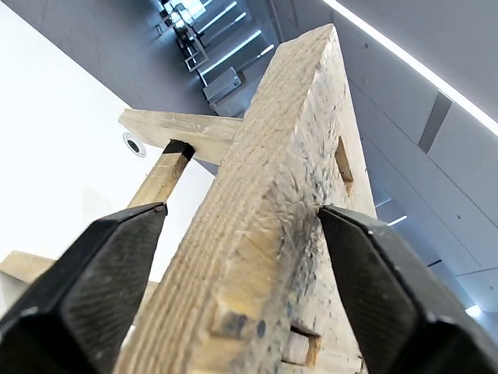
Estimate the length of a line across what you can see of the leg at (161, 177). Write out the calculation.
Actual size ≈ 1.9 cm
Edge pixels: (150, 170), (174, 186)
Apparent size = √((174 - 150)² + (186 - 170)²) = 29 px
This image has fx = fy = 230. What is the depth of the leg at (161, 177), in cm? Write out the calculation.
Depth = focal length · actual size / apparent size = 230 · 1.9 / 29 = 15.1 cm
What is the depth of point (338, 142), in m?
0.127
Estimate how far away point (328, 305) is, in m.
0.112
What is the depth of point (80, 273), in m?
0.055
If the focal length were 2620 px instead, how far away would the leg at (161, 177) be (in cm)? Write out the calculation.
Depth = focal length · actual size / apparent size = 2620 · 1.9 / 29 = 171.7 cm
